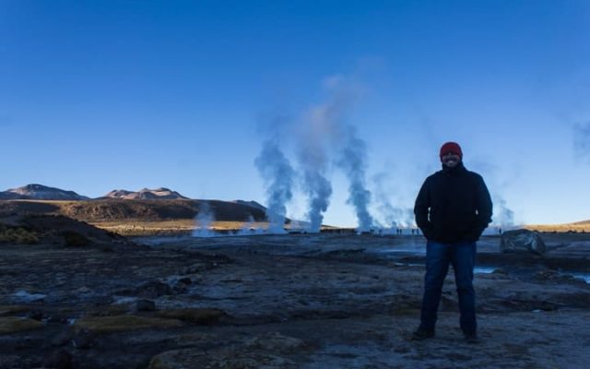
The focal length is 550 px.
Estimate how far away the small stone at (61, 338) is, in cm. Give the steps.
Edge pixels: (53, 345), (72, 328)
Real span ≈ 26.4 cm
Span in the image = sqrt((72 - 53)^2 + (345 - 328)^2) = 25 px
Distance from the camera = focal length * real span / span in the image = 550 * 26.4 / 25 = 580.8 cm
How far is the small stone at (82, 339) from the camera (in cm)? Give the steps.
Edge pixels: (71, 341), (94, 341)
Real span ≈ 22.3 cm
Span in the image = 94 - 71 = 23 px
Distance from the camera = focal length * real span / span in the image = 550 * 22.3 / 23 = 533.3 cm
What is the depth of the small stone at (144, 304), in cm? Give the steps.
Edge pixels: (135, 305), (155, 305)
Real span ≈ 27.8 cm
Span in the image = 155 - 135 = 20 px
Distance from the camera = focal length * real span / span in the image = 550 * 27.8 / 20 = 764.5 cm
